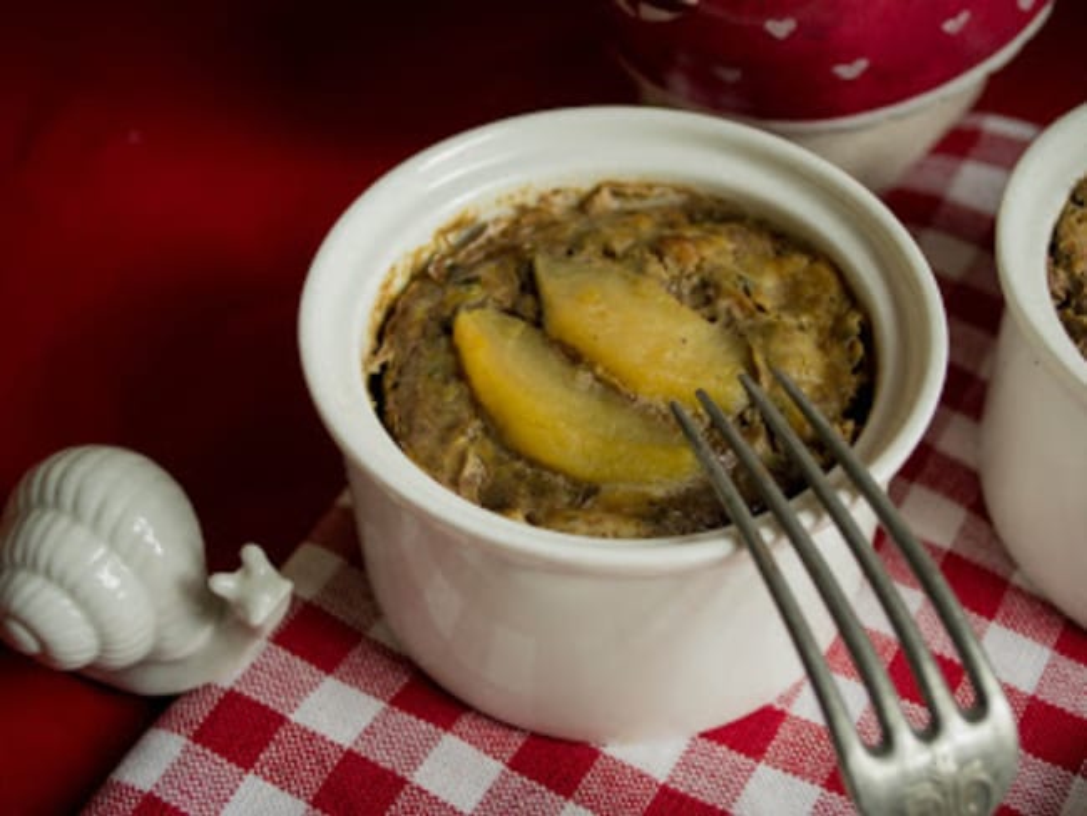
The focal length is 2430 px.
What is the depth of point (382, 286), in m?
0.36
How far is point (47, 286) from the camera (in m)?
0.42
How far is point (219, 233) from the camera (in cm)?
42.8
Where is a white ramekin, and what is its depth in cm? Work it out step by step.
Location: (561, 584)
Edge pixels: (540, 729), (666, 112)
Size in the image = √((666 - 540)² + (729 - 112)²) = 630 px
True size ≈ 8.8 cm
Depth = focal length × true size / size in the image = 2430 × 8.8 / 630 = 33.9 cm
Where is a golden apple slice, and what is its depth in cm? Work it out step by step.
Location: (562, 407)
Edge pixels: (454, 333), (678, 480)
Size in the image = √((678 - 454)² + (480 - 333)²) = 268 px
True size ≈ 3.7 cm
Depth = focal length × true size / size in the image = 2430 × 3.7 / 268 = 33.5 cm
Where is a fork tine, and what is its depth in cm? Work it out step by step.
Location: (778, 594)
Edge pixels: (678, 403), (858, 751)
Size in the image = √((858 - 678)² + (751 - 403)²) = 392 px
True size ≈ 4.9 cm
Depth = focal length × true size / size in the image = 2430 × 4.9 / 392 = 30.4 cm
